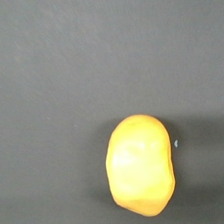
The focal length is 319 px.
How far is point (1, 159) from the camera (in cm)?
31.8
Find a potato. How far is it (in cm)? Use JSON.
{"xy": [140, 165], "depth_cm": 26.7}
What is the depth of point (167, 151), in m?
0.274
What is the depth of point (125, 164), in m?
0.268
